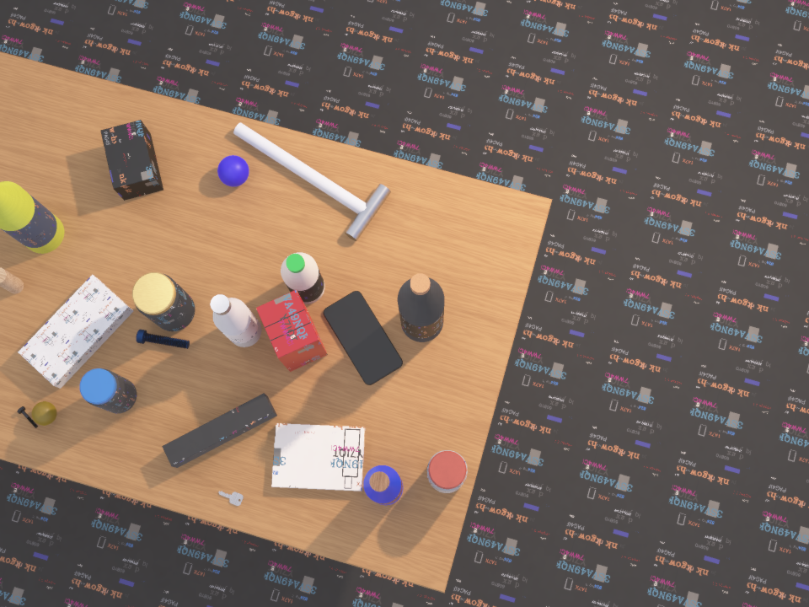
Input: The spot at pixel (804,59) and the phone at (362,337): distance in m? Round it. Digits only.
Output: 1.5
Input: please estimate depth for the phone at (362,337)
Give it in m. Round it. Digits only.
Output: 1.9
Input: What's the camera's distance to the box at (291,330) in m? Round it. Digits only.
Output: 1.8
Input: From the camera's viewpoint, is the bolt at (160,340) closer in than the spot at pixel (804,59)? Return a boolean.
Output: true
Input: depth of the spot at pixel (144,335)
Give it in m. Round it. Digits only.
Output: 1.9
